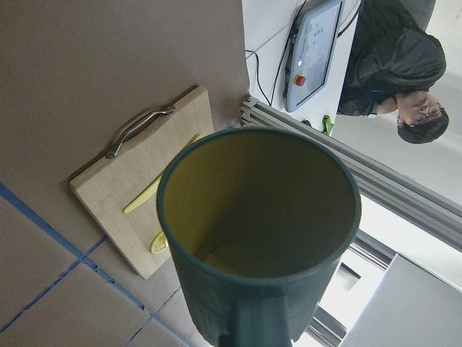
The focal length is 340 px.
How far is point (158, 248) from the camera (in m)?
0.64
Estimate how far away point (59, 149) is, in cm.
38.5
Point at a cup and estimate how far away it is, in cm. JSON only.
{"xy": [273, 269], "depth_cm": 20.3}
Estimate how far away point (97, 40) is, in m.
0.35
